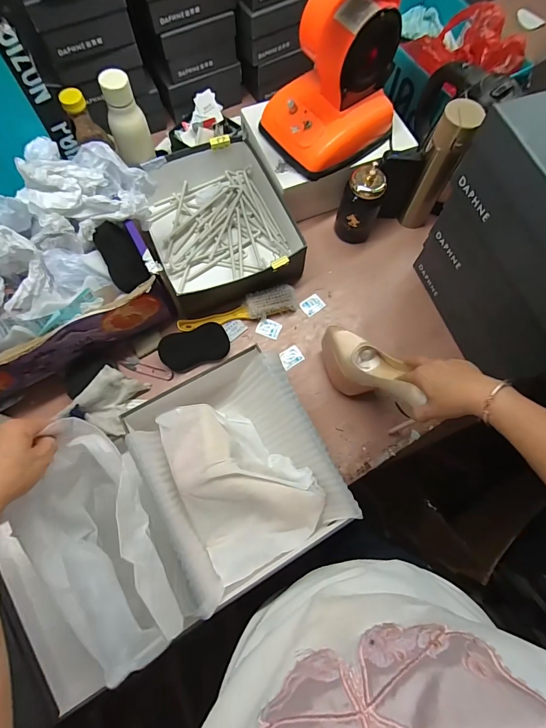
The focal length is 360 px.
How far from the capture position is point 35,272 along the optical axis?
1.888 feet

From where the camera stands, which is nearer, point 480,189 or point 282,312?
point 480,189

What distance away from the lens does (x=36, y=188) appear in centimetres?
55.4

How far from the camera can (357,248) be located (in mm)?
775

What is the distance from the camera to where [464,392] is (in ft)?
1.368

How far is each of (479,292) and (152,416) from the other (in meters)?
0.553

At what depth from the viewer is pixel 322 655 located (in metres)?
0.300

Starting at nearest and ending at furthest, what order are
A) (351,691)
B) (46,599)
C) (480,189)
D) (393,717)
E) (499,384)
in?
(393,717) < (351,691) < (499,384) < (480,189) < (46,599)

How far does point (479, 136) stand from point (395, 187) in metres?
0.267

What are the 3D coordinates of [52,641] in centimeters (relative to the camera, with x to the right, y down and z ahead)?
(-32.3, 40.5, 53.2)

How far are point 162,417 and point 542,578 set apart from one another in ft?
2.819

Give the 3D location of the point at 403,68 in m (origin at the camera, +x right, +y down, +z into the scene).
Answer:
(0.276, -0.622, 0.768)

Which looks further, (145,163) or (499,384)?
(145,163)

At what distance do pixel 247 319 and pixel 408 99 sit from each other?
602 millimetres

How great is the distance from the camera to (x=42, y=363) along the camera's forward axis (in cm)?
61.9

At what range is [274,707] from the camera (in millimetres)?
251

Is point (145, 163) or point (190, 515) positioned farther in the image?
point (145, 163)

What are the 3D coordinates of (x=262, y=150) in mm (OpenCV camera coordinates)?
(-20, -417, 711)

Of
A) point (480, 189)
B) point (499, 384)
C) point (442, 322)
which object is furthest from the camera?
point (442, 322)

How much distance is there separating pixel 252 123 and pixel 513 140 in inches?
19.59

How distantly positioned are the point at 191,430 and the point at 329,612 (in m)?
0.310

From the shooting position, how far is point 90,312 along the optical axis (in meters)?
0.571

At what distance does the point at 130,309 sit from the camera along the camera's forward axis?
0.613 meters
